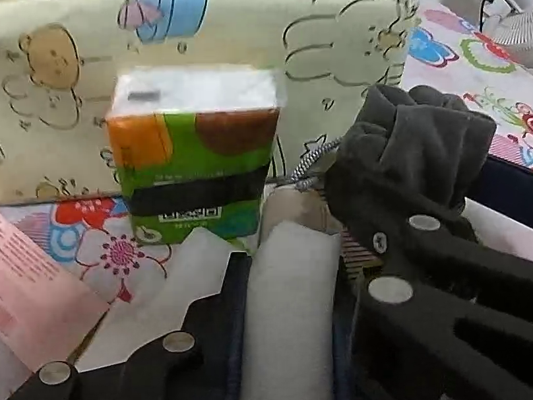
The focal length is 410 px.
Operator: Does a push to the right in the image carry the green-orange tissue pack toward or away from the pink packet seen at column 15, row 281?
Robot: away from
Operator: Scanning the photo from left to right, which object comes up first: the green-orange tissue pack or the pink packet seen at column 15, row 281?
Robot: the pink packet
